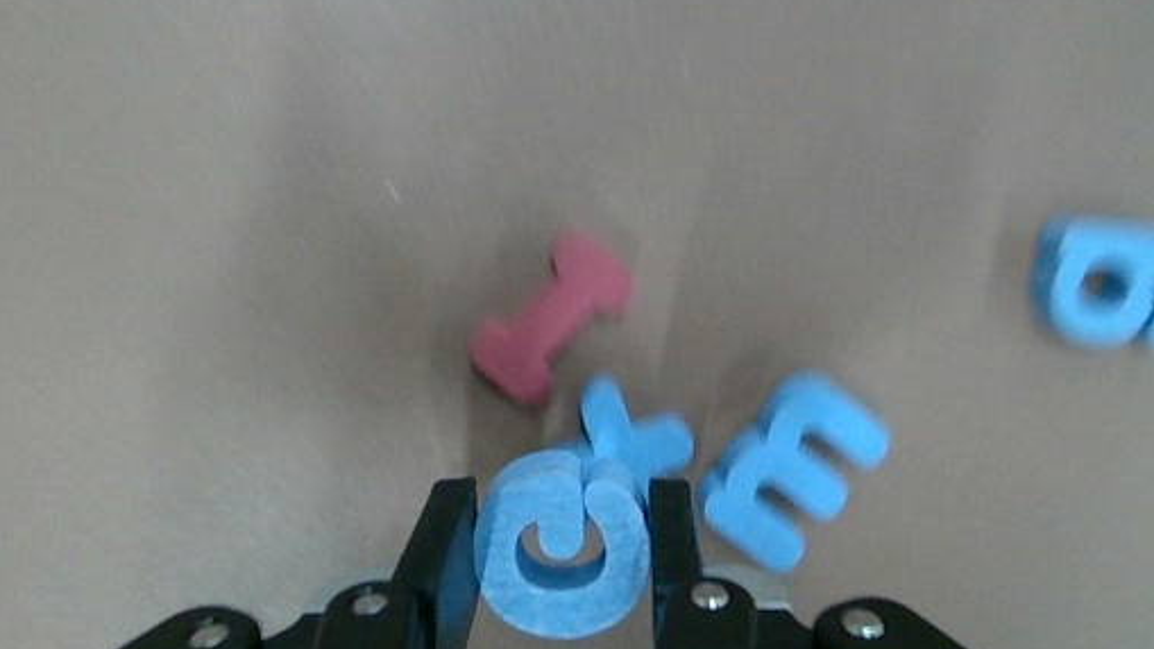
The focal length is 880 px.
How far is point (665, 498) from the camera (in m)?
0.147
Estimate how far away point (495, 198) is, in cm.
17.1
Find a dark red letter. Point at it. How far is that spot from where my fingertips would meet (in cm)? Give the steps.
Where the fingertips would meet: at (559, 527), depth ≈ 16.4 cm
Dark red letter: at (549, 318), depth ≈ 16.6 cm
Forward = object depth − fingertip depth = 16.6 − 16.4 = 0.2 cm
Right of the fingertips ≈ -0.2 cm
Down from the fingertips ≈ -3.9 cm
Distance = √(forward² + right² + down²) = √(0.2² + (-0.2)² + (-3.9)²) = 3.9 cm
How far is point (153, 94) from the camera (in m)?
0.161
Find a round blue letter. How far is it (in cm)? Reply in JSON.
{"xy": [570, 570], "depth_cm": 14.9}
